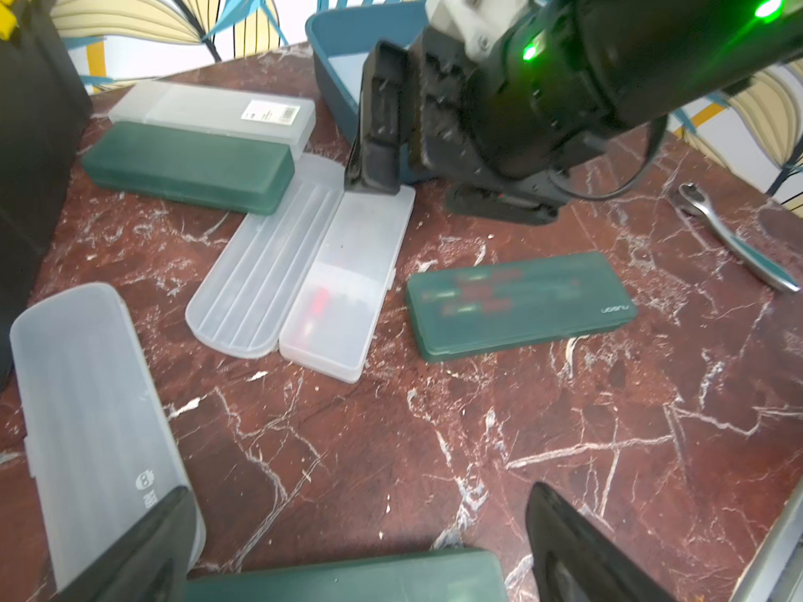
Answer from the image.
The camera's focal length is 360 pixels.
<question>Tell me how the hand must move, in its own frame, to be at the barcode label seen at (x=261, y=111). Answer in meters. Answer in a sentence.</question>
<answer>In the end effector's own frame, reaching the barcode label seen at (x=261, y=111) takes a move of 0.104 m to the left, 0.076 m up and 0.364 m forward.</answer>
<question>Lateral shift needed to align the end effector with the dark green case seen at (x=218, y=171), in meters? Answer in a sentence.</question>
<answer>With respect to the gripper tips, the lateral displacement of the dark green case seen at (x=218, y=171) is 0.131 m to the left.</answer>
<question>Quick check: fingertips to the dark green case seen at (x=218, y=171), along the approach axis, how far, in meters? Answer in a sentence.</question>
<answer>Along the tool axis, the dark green case seen at (x=218, y=171) sits beyond the tool tip by 0.286 m.</answer>
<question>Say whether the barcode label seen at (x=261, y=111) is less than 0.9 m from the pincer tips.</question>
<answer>yes</answer>
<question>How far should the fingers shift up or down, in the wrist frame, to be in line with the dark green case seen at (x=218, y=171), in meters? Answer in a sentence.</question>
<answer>From the hand camera's perspective, the dark green case seen at (x=218, y=171) is offset from the gripper centerline by 0.031 m up.</answer>
